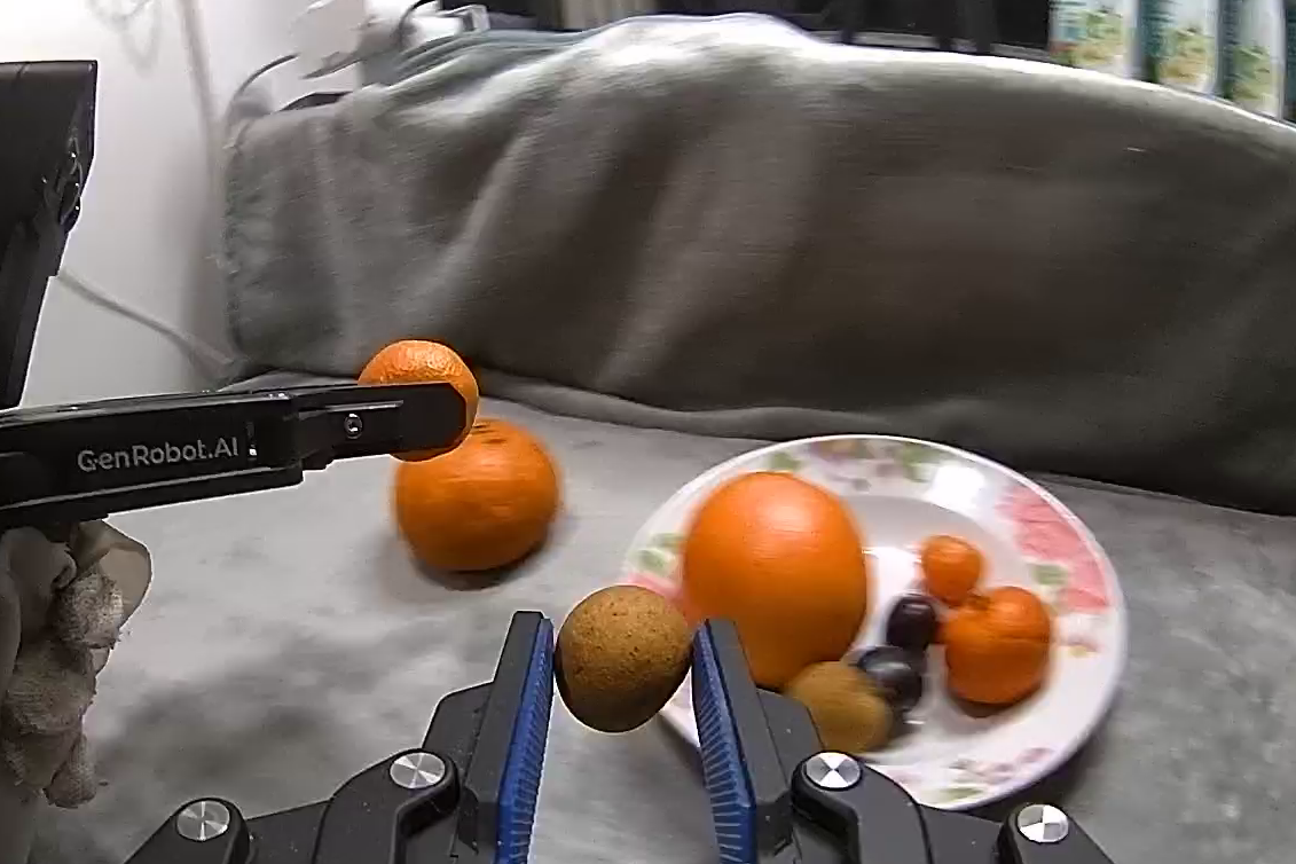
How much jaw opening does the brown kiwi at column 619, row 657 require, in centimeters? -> It measures about 2.3 cm.
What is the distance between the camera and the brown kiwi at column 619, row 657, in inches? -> That's 4.6 in.
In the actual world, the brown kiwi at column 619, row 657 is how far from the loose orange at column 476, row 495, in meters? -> Best guess: 0.171 m.
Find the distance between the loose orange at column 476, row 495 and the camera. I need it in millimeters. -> 277 mm.
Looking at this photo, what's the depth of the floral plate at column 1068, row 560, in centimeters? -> I'd say 22.4 cm.
